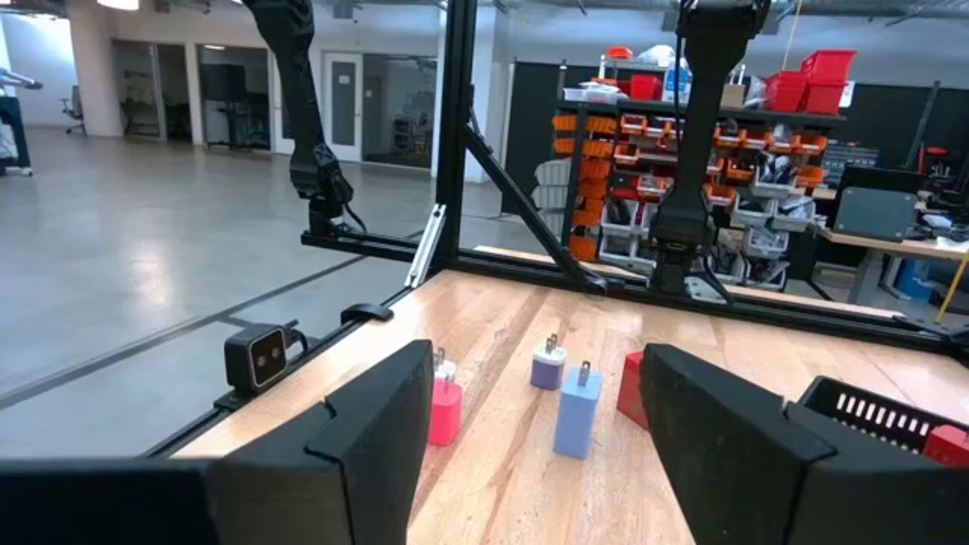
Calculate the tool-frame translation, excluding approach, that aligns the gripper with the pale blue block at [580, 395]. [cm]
right 6.1 cm, down 16.2 cm
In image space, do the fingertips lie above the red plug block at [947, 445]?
yes
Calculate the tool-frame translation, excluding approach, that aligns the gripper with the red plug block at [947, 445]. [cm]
right 31.6 cm, down 17.9 cm
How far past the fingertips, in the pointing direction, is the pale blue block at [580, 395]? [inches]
8.7 in
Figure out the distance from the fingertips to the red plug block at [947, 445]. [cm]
40.8 cm
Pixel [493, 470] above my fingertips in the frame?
no
